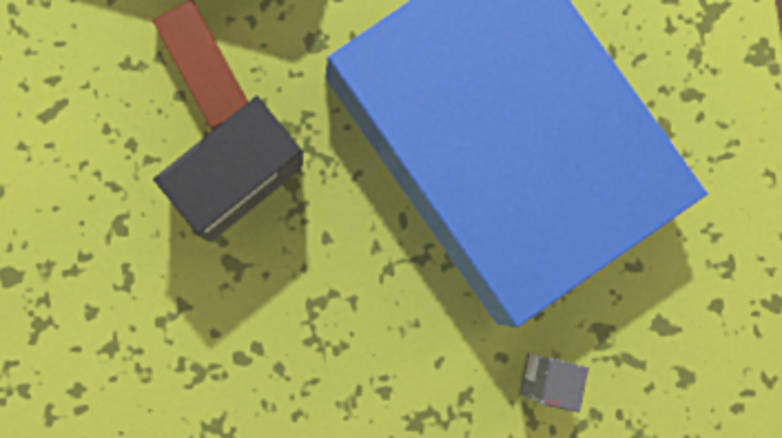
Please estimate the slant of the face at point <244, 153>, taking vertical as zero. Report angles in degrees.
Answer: approximately 90°
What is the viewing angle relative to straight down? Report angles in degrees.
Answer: approximately 5°
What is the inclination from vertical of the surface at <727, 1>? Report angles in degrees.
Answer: approximately 90°
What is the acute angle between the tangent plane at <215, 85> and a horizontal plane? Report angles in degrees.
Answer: approximately 0°
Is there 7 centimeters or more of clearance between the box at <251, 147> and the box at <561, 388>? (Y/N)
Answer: Y
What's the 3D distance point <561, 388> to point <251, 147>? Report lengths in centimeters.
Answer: approximately 16 centimeters
